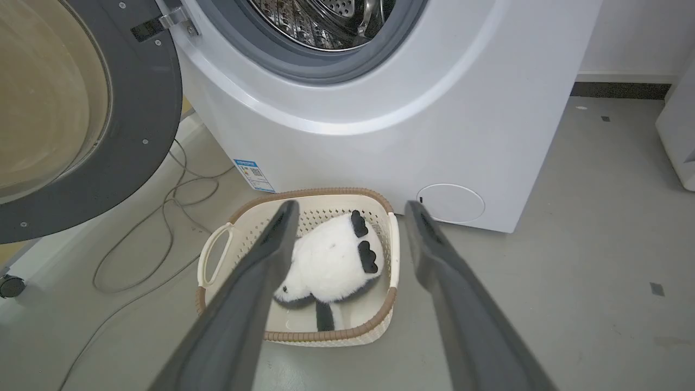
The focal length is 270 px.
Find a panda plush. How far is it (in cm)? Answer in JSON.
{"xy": [336, 267], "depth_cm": 42.3}
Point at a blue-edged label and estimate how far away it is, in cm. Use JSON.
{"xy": [247, 166], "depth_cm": 64.1}
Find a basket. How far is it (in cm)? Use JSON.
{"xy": [324, 202], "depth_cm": 49.9}
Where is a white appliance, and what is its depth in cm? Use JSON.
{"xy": [394, 96], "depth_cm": 37.5}
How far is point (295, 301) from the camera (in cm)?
45.9
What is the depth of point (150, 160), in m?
0.446
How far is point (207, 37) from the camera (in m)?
0.418
